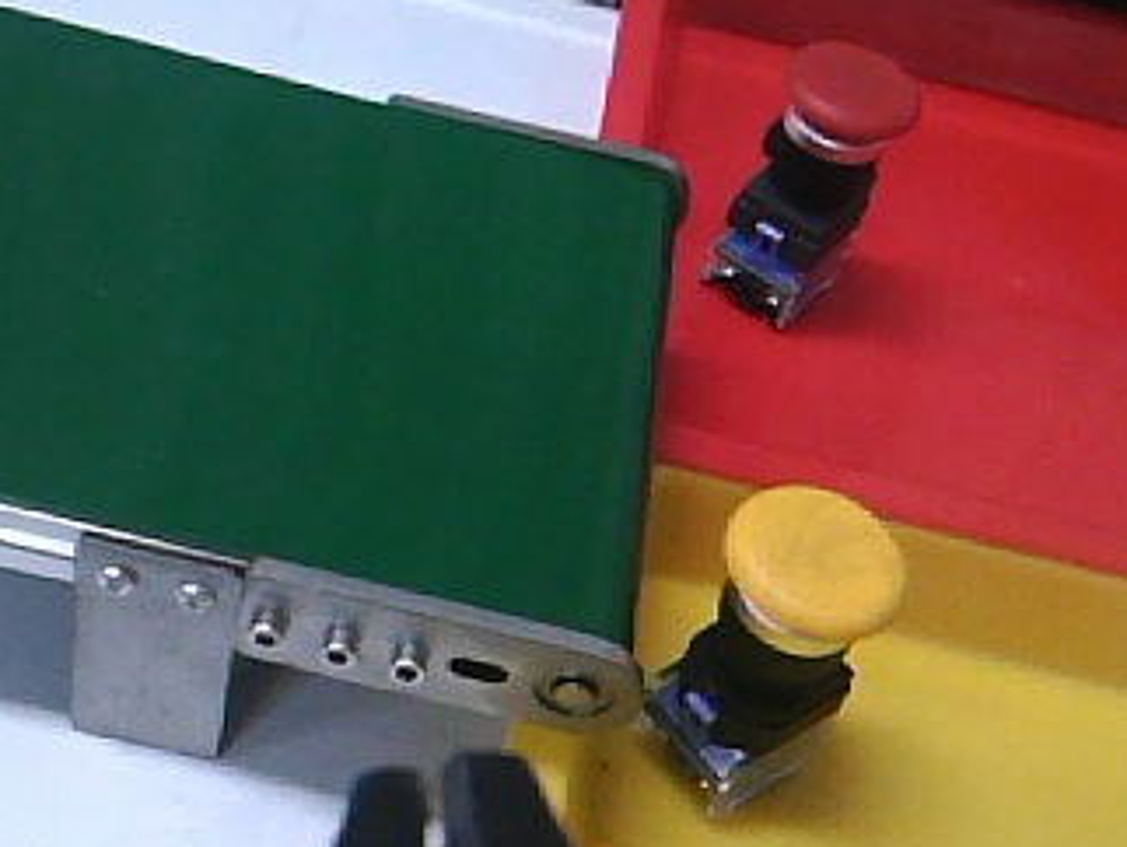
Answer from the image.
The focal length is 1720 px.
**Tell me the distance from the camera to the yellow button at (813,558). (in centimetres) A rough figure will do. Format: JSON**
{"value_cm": 35}

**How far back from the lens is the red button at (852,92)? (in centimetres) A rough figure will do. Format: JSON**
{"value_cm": 46}

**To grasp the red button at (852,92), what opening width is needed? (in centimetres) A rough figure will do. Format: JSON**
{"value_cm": 3}

